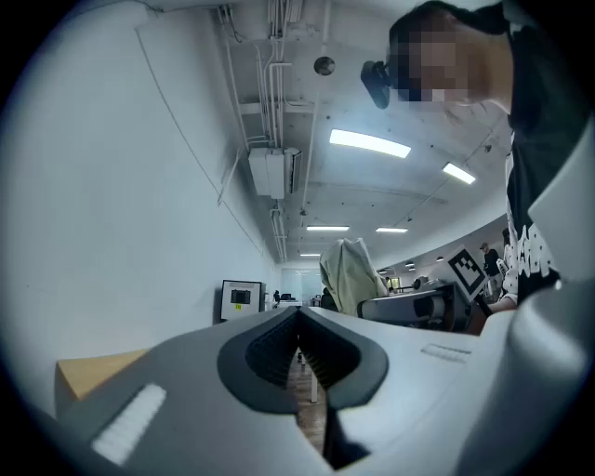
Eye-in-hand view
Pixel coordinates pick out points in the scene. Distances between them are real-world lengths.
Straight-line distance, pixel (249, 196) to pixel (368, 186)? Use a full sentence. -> A straight line from pixel (249, 196) to pixel (368, 186) would be 2.75 m long.
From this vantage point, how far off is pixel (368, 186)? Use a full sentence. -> The distance between the camera and pixel (368, 186) comes out to 3.08 m.
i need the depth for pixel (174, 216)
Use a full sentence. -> Relative to the camera, pixel (174, 216) sits at a depth of 0.80 m.
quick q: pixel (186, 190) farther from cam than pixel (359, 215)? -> No.
